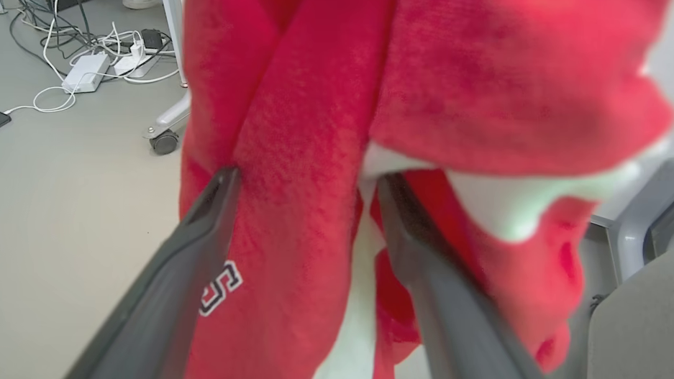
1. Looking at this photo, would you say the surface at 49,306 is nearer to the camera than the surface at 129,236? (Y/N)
Y
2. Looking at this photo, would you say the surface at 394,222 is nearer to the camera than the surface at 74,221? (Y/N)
Y
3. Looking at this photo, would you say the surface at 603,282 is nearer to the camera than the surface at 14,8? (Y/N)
Y
